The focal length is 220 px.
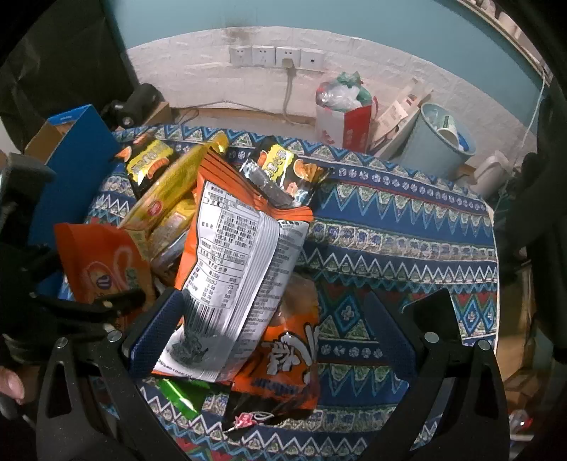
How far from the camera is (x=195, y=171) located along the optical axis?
224mm

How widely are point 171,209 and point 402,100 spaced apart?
29.49 inches

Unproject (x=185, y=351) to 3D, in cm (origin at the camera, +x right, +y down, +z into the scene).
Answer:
(-5.4, 7.4, 10.9)

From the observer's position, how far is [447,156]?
47.8cm

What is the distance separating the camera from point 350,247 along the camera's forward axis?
236 millimetres

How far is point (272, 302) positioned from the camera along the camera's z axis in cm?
13.1

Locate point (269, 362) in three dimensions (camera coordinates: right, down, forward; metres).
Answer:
(-0.003, 0.093, 0.133)

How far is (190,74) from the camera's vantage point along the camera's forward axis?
0.683 m

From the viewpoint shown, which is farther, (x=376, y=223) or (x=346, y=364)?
(x=376, y=223)

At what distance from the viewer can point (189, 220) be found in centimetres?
21.9

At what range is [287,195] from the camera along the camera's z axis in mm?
174

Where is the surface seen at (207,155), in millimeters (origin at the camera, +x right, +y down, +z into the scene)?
(-38, -42, 115)

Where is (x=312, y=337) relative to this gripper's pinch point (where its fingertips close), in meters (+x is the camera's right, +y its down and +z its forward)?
(0.024, 0.037, 0.006)

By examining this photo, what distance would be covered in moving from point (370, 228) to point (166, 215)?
0.231 meters

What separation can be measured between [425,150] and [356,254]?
563 millimetres

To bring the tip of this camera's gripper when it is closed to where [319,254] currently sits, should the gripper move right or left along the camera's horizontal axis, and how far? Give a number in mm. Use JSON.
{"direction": "right", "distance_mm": 47}

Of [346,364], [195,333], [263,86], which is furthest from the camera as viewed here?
[263,86]

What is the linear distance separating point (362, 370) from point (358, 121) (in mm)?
602

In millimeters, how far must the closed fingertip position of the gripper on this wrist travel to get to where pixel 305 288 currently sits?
39

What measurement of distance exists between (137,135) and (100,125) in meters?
0.076

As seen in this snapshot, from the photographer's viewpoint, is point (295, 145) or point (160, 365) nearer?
point (160, 365)

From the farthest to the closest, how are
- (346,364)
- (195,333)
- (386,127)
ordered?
(386,127), (346,364), (195,333)

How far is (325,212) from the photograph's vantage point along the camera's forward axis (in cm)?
24.8

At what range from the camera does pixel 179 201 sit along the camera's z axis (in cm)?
22.1

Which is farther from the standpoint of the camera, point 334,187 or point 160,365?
point 334,187

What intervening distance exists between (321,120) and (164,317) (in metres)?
0.652

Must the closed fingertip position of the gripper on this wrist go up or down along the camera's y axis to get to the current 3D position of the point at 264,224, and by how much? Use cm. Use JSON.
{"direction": "up", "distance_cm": 3.9}
